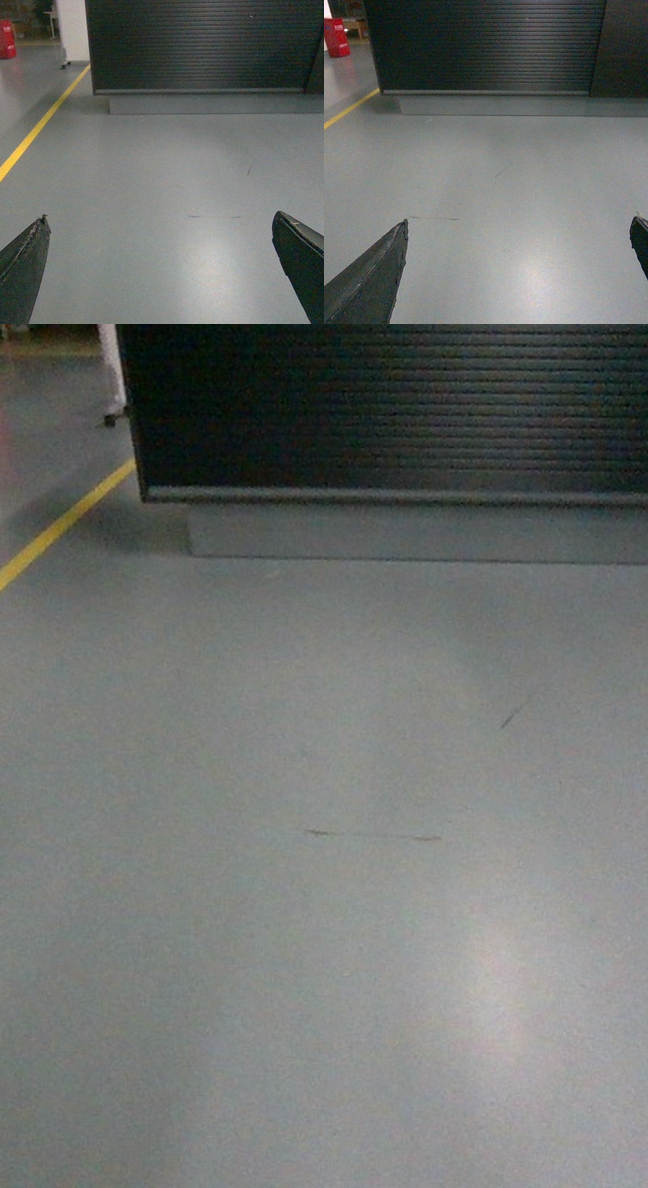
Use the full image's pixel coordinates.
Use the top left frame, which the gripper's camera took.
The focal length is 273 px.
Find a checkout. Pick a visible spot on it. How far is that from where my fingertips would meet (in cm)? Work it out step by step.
Where the fingertips would meet: pixel (159, 229), depth ≈ 10.0 cm
Checkout: pixel (203, 44), depth ≈ 151.5 cm
Ahead = object depth − fingertip depth = 151.5 − 10.0 = 141.5 cm
Right of the fingertips ≈ 36.9 cm
Down from the fingertips ≈ -71.5 cm
Distance = √(ahead² + right² + down²) = √(141.5² + 36.9² + (-71.5)²) = 162.8 cm
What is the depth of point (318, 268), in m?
0.077
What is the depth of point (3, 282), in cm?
7.1
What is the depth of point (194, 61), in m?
1.559
